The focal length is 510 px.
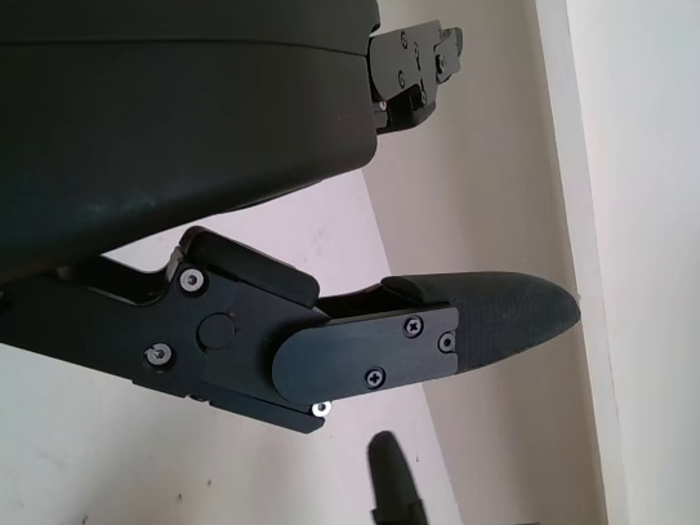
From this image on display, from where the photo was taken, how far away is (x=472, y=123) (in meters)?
0.503

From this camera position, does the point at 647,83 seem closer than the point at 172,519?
No

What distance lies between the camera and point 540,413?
0.626 m

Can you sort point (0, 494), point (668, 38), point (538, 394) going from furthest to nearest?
point (538, 394) → point (668, 38) → point (0, 494)

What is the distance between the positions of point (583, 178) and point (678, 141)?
0.290 feet

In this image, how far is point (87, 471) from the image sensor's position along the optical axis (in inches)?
7.73

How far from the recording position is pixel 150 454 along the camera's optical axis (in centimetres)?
23.6

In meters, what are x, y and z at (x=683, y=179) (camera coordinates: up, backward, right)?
(0.077, -0.483, 0.313)

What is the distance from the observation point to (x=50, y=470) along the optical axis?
181 mm

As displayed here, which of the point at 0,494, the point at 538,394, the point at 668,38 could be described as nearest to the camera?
the point at 0,494

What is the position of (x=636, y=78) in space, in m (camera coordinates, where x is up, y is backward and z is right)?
(0.165, -0.460, 0.255)

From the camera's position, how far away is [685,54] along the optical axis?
447 mm

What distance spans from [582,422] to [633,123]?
13.86 inches

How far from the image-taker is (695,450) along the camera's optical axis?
587 mm

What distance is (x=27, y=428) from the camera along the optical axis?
174 mm

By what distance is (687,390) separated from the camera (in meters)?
0.561

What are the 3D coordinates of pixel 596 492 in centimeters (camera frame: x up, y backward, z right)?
(-29.9, -65.8, 32.0)

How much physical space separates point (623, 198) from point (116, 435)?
484 mm

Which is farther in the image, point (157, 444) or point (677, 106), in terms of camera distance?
point (677, 106)

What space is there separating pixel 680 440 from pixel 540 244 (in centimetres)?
29.0

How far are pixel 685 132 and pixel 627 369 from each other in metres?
0.256

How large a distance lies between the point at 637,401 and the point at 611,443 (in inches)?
2.19
